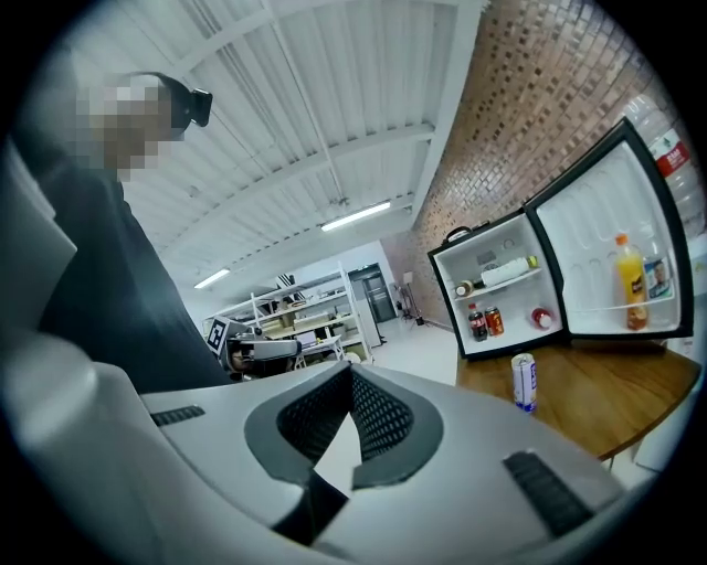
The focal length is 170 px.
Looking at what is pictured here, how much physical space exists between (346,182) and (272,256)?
229.4cm

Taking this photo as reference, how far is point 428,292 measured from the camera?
13.315 feet

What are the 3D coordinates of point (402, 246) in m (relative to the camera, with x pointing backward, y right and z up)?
(-4.241, 1.322, 0.850)

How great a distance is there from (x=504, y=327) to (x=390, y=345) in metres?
3.42

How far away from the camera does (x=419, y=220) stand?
3.09 metres

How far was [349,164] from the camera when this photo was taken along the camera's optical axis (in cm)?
201.1

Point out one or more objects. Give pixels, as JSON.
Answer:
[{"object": "can", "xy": [525, 383]}]

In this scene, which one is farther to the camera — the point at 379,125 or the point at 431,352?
the point at 431,352

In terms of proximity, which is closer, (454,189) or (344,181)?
(454,189)

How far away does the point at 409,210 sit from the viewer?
3429mm

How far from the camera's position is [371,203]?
121.16 inches

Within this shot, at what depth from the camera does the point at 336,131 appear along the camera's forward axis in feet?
4.89

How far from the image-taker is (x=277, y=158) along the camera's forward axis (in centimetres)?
158.0

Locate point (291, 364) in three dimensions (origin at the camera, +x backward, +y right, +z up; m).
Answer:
(-0.264, -0.107, -0.151)

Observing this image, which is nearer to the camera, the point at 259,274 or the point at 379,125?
the point at 379,125

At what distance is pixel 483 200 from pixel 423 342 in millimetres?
2908

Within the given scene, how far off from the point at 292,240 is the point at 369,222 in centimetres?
170.9

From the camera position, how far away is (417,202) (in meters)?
2.88
